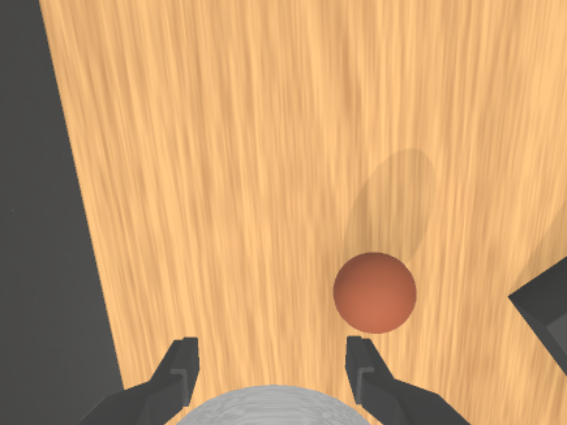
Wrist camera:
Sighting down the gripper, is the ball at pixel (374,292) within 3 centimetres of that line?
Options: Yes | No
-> No
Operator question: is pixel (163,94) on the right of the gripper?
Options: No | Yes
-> No
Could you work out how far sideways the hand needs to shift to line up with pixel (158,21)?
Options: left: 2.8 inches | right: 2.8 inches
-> left: 2.8 inches
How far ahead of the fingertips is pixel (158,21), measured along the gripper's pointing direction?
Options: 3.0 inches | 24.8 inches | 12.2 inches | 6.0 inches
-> 6.0 inches
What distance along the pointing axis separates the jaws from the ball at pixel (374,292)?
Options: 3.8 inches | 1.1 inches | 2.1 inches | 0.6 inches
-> 3.8 inches
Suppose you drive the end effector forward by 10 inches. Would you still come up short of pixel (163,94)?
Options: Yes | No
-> No
